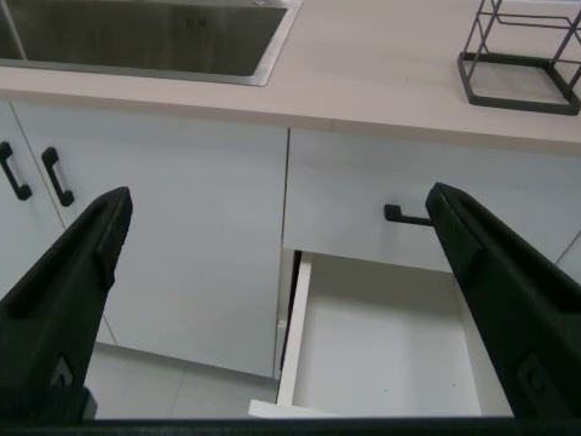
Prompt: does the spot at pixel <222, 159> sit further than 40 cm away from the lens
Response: Yes

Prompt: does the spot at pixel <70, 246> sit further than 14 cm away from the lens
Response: No

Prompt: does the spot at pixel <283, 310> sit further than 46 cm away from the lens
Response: Yes

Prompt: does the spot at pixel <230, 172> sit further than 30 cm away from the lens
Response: Yes

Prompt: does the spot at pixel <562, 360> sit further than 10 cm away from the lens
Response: No

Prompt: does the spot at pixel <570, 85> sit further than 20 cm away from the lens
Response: Yes

